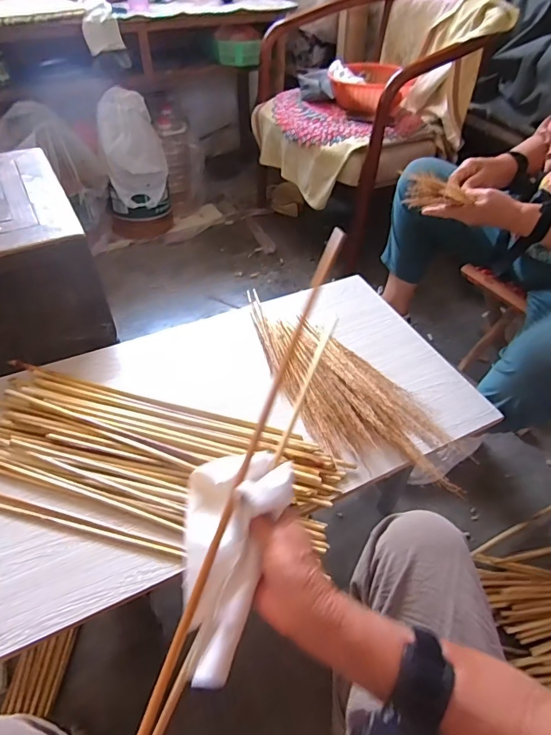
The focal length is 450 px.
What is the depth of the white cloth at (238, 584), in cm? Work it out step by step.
Edges: (240, 455), (214, 689)
Physical size ≈ 20.2 cm
Size in pixels = √((240 - 214)² + (689 - 455)²) = 235 px
Depth = focal length × physical size / size in pixels = 450 × 20.2 / 235 = 38.7 cm
